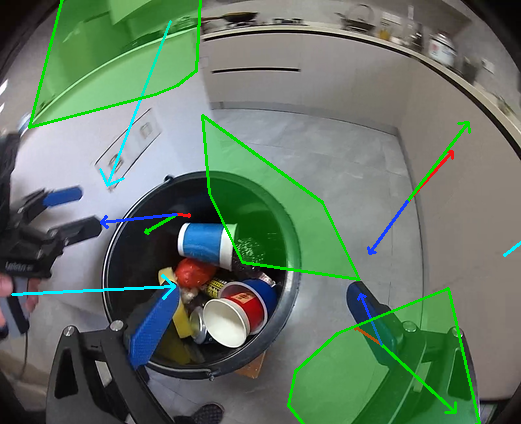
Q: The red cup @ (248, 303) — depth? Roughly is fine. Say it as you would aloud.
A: twenty-five centimetres
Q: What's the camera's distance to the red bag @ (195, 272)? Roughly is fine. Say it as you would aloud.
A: thirty-one centimetres
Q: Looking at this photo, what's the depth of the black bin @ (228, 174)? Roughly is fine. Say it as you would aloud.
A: twenty-four centimetres
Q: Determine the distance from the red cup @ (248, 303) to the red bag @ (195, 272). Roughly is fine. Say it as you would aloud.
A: eleven centimetres
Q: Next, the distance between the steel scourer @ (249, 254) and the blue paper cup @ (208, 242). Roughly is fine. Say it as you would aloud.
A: six centimetres
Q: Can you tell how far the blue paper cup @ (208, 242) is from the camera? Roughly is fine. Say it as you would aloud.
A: twenty-eight centimetres
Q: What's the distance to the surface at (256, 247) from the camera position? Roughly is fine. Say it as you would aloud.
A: twenty-nine centimetres
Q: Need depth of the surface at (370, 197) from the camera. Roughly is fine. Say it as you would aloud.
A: one hundred one centimetres
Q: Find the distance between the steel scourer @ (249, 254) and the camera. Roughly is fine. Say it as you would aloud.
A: twenty-nine centimetres
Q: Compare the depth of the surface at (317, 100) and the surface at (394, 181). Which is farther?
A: the surface at (317, 100)
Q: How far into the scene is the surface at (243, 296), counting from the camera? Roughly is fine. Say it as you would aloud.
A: twenty-six centimetres
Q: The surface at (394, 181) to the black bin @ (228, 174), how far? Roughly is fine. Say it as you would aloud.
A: one hundred twenty-two centimetres
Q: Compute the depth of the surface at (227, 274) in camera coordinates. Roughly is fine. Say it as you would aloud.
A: thirty-four centimetres
